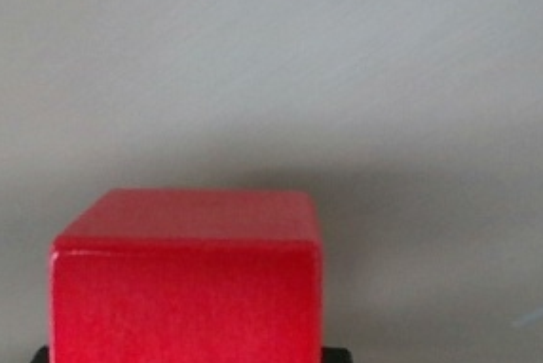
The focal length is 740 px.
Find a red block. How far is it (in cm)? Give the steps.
Pixel: (183, 289)
Endpoints: (50, 347), (319, 347)
Apparent span = 319 - 50 = 269 px
True span ≈ 4.8 cm
Distance from the camera = focal length * true span / apparent span = 740 * 4.8 / 269 = 13.2 cm
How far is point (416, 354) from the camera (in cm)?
18.9
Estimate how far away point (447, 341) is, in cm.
18.9
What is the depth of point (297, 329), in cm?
12.9
